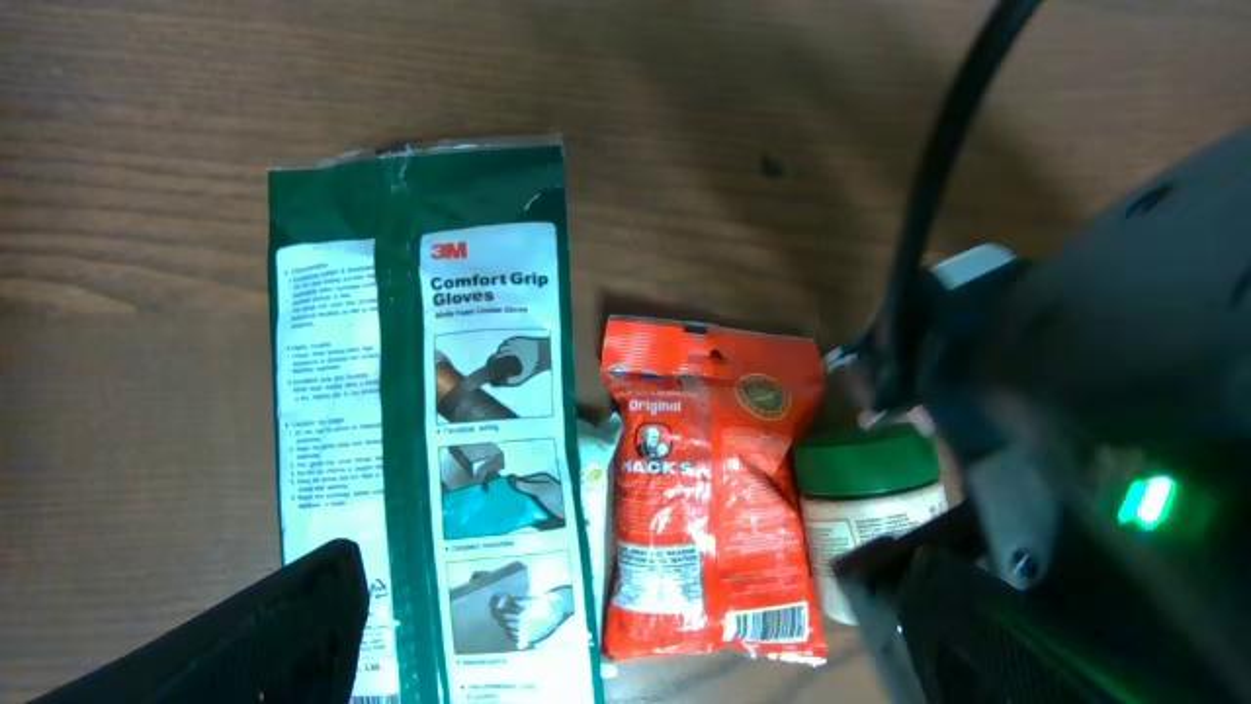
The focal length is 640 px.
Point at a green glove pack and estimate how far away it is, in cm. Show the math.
Pixel: (419, 235)
Endpoints: (276, 440), (574, 418)
Size in pixels = sqrt((574 - 276)^2 + (440 - 418)^2) = 299 px
Actual size ≈ 13.2 cm
Distance = focal length * actual size / size in pixels = 640 * 13.2 / 299 = 28.3 cm
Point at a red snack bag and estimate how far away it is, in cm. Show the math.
Pixel: (714, 388)
Endpoints: (713, 326), (715, 649)
Size in pixels = sqrt((715 - 713)^2 + (649 - 326)^2) = 323 px
Actual size ≈ 15.3 cm
Distance = focal length * actual size / size in pixels = 640 * 15.3 / 323 = 30.3 cm
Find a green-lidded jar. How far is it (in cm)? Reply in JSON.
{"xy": [866, 470], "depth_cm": 28.1}
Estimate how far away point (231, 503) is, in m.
0.282
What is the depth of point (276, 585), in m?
0.078
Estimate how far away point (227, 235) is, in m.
0.292
